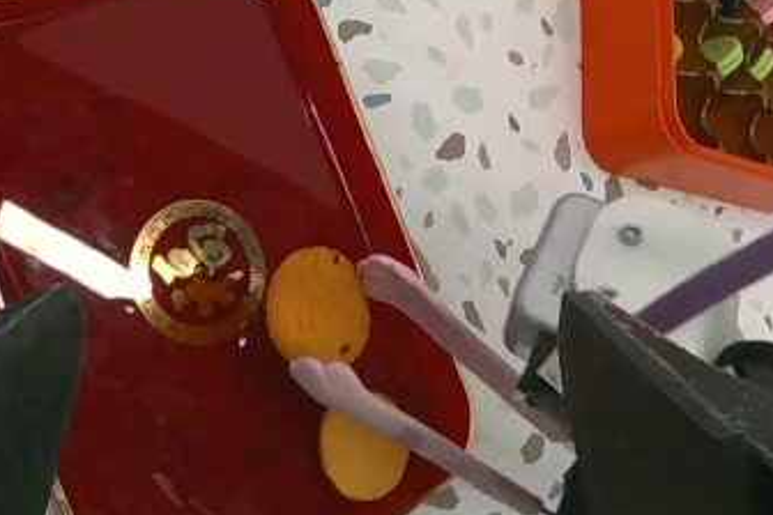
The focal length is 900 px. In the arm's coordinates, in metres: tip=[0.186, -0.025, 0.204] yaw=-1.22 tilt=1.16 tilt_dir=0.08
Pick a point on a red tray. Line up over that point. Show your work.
Red tray: pixel (120, 125)
Spot straight below the gripper: (41, 347)
Error right in the picture: about 0.022 m
Error up in the picture: about 0.084 m
Picture right, in the arm's axes = (cos(yaw), sin(yaw)) = (cos(-1.22), sin(-1.22)) = (0.344, -0.939)
Picture up, in the arm's axes = (-sin(yaw), cos(yaw)) = (0.939, 0.344)
Move = error right * picture right + error up * picture up = 0.022 * (0.344, -0.939) + 0.084 * (0.939, 0.344) = (0.086, 0.008) m
New position = tip + move = (0.186, -0.025) + (0.086, 0.008) = (0.272, -0.017) m
Length of the move = sqrt(0.086^2 + 0.008^2) = 0.086 m
Already lined up (within 0.02 m)? 0.086 >= 0.02, so no
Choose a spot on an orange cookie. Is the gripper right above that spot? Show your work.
Orange cookie: pixel (316, 293)
Spot straight below the gripper: (41, 347)
Error right in the picture: about 0.076 m
Error up in the picture: about 0.018 m
Picture right, in the arm's axes = (cos(yaw), sin(yaw)) = (cos(-1.22), sin(-1.22)) = (0.344, -0.939)
Picture up, in the arm's axes = (-sin(yaw), cos(yaw)) = (0.939, 0.344)
Move = error right * picture right + error up * picture up = 0.076 * (0.344, -0.939) + 0.018 * (0.939, 0.344) = (0.043, -0.065) m
New position = tip + move = (0.186, -0.025) + (0.043, -0.065) = (0.229, -0.090) m
Length of the move = sqrt(0.043^2 + (-0.065)^2) = 0.078 m
Lined up (within 0.02 m)? 0.078 >= 0.02, so no
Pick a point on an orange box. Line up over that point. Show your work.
Orange box: pixel (679, 132)
Spot straight below the gripper: (41, 347)
Error right in the picture: about 0.277 m
Error up in the picture: about 0.105 m
Picture right, in the arm's axes = (cos(yaw), sin(yaw)) = (cos(-1.22), sin(-1.22)) = (0.344, -0.939)
Picture up, in the arm's axes = (-sin(yaw), cos(yaw)) = (0.939, 0.344)
Move = error right * picture right + error up * picture up = 0.277 * (0.344, -0.939) + 0.105 * (0.939, 0.344) = (0.194, -0.224) m
New position = tip + move = (0.186, -0.025) + (0.194, -0.224) = (0.380, -0.249) m
Length of the move = sqrt(0.194^2 + (-0.224)^2) = 0.296 m
Already lined up (within 0.02 m)? 0.296 >= 0.02, so no
